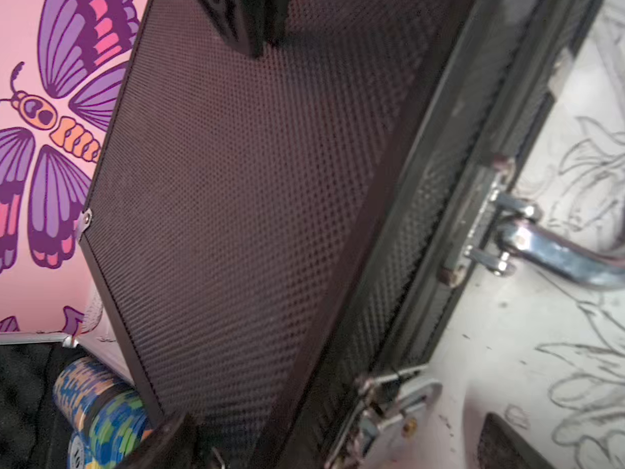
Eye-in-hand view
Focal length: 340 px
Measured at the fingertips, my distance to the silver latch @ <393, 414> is 0.017 m.
